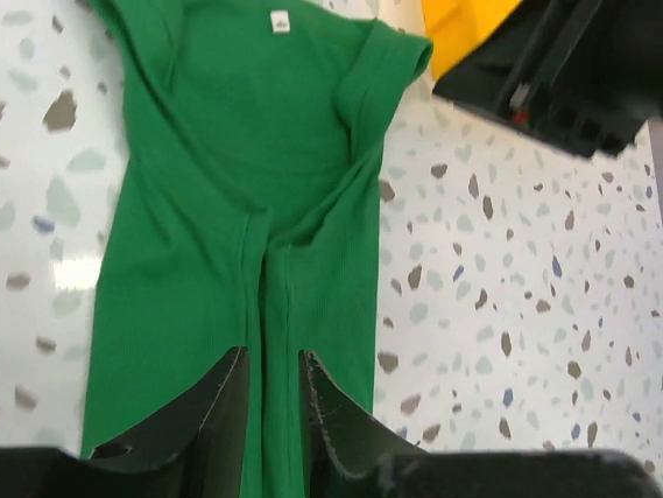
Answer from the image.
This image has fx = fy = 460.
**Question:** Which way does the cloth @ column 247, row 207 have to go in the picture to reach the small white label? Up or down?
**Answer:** up

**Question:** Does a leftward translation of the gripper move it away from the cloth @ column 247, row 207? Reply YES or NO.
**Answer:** NO

